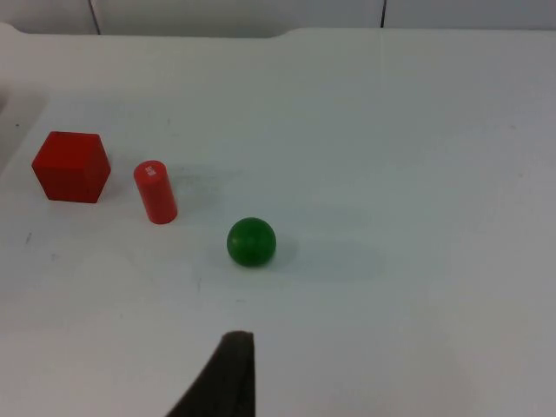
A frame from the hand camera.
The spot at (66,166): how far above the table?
49 mm

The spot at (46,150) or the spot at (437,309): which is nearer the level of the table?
the spot at (437,309)

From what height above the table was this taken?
385 mm

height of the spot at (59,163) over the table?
49 mm

